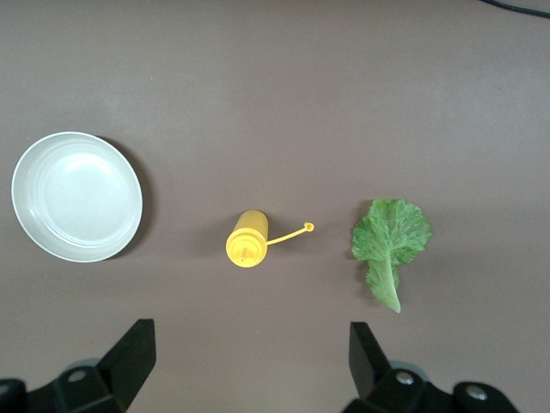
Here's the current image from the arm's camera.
- width of the cream-white plate at pixel (77, 198) less than 0.084 metres? Format: JSON
- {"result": false}
- Which way, left or right, should the yellow squeeze bottle be dragged across the image to reach the green lettuce leaf? Format: JSON
- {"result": "right"}
- Moving the yellow squeeze bottle toward the cream-white plate at pixel (77, 198): is that a move to the left or to the right in this view? Format: JSON
- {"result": "left"}
